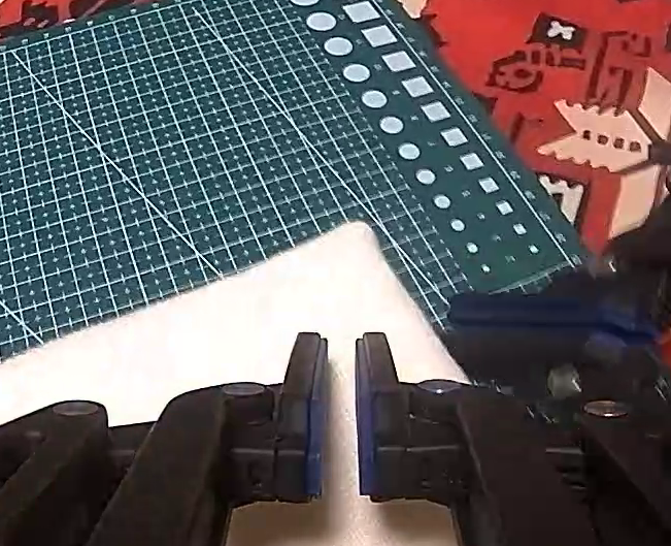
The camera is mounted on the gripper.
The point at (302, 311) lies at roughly 0.178 m from the camera.
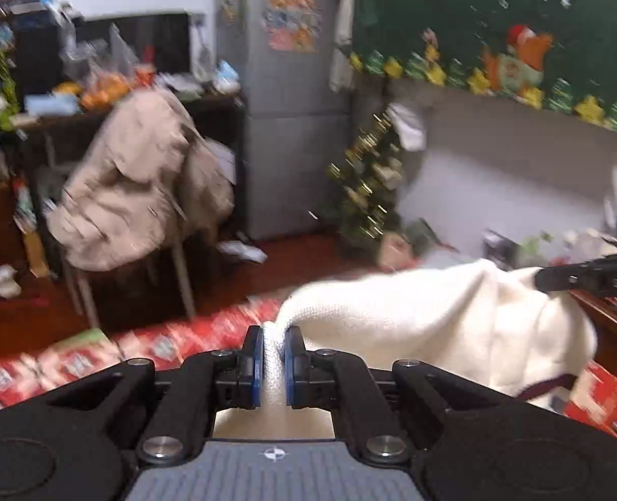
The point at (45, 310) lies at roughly 1.281 m from the camera.
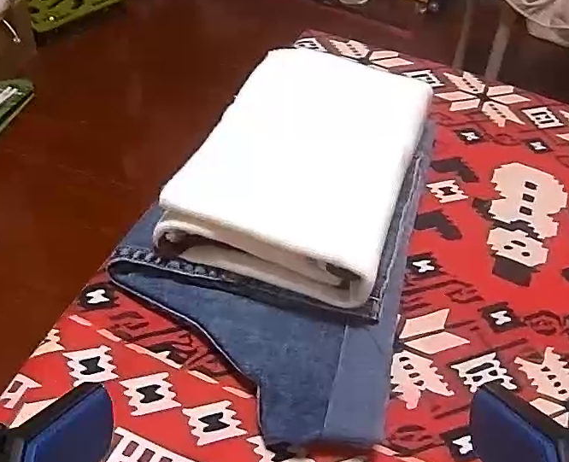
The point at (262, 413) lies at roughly 0.352 m from the camera.
